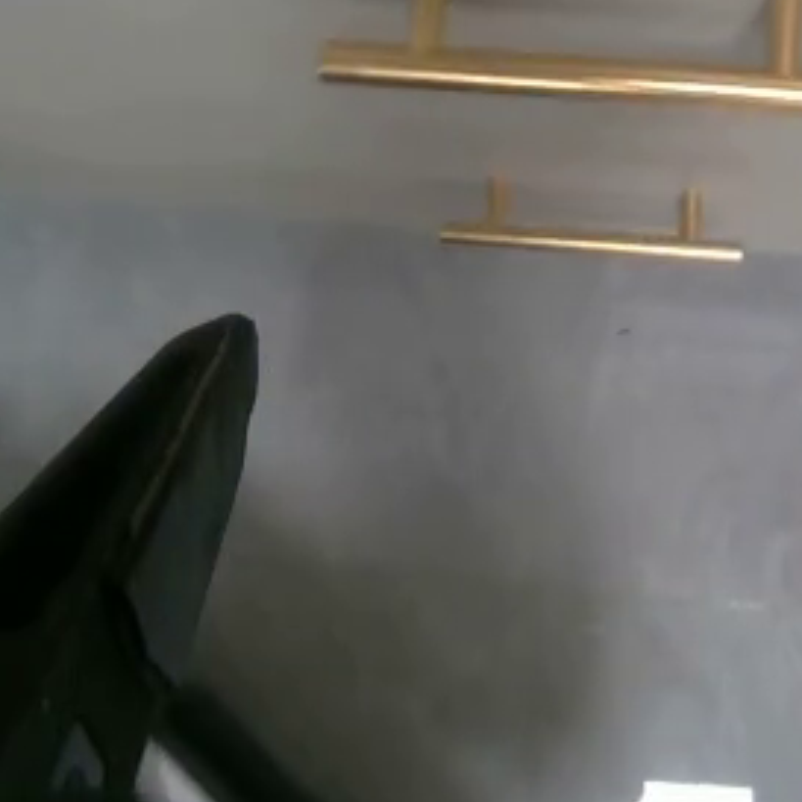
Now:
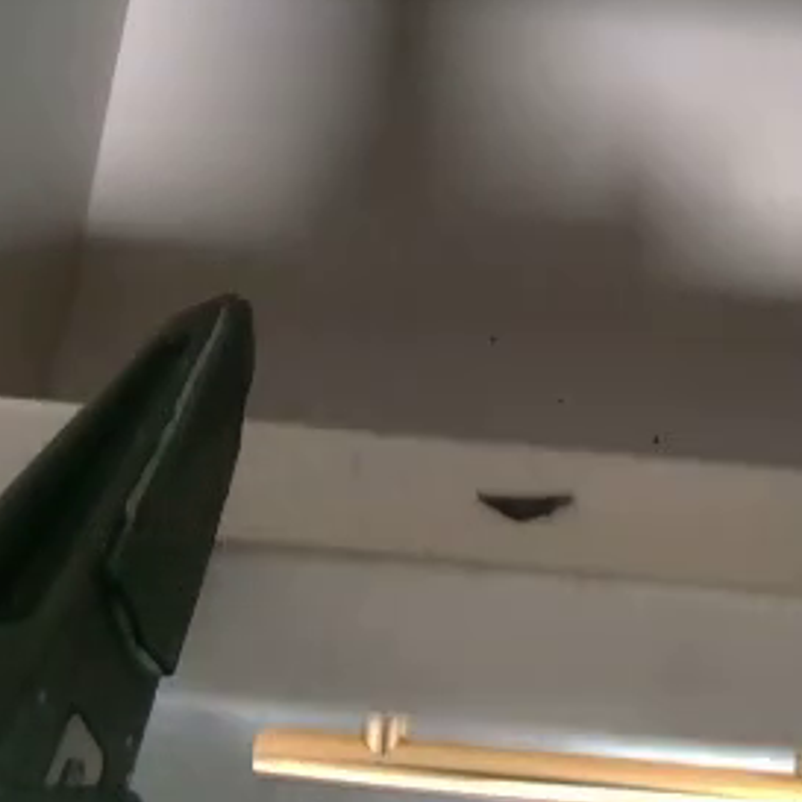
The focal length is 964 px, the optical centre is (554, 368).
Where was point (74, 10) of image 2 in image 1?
out of view
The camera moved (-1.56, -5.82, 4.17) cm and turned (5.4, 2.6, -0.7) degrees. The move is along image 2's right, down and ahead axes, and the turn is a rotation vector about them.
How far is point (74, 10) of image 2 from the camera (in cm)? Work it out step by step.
In image 1: out of view, so can't triangulate
Depth ≈ 29.9 cm
